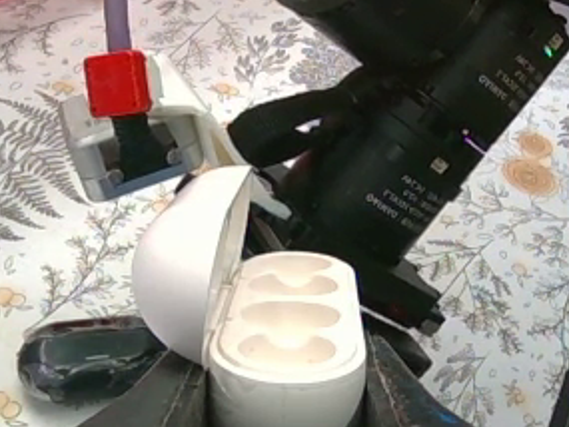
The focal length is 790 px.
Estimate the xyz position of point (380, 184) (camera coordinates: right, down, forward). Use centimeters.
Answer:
(3.4, -1.0, 27.7)

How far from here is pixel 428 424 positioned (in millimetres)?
97

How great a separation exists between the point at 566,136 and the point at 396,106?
36.6cm

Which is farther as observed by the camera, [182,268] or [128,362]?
[128,362]

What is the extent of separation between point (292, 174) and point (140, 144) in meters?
0.070

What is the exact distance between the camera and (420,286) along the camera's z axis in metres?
0.296

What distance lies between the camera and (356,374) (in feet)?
0.369

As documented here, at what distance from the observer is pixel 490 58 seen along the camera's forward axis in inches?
10.30

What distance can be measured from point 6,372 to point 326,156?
0.186 m

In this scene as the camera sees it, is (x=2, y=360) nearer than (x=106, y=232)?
Yes

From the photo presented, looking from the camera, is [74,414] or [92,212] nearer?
[74,414]

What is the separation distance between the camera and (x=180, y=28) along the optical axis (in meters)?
0.596

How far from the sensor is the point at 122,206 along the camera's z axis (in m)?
0.451

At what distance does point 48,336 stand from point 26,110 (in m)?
0.197

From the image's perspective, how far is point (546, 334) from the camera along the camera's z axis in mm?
442

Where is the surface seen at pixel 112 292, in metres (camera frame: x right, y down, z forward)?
(-0.089, 0.041, 0.405)

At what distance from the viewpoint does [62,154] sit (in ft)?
1.551

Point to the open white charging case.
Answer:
(282, 338)
